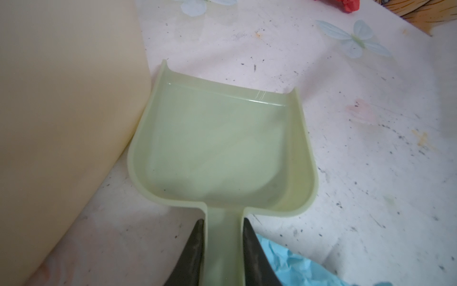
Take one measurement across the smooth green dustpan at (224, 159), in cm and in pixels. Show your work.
Real size ~ 12.9 cm
Endpoints: (204, 255), (241, 87)
Size in the image = sqrt((241 - 204)**2 + (255 - 87)**2) = 172 px
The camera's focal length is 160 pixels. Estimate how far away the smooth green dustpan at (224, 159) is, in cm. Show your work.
Distance = focal length * real size / size in the image = 160 * 12.9 / 172 = 12.0 cm
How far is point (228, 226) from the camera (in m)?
0.09
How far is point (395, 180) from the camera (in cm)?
14.1
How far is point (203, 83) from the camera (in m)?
0.15
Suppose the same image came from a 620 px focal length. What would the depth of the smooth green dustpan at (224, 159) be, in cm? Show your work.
Distance = focal length * real size / size in the image = 620 * 12.9 / 172 = 46.5 cm
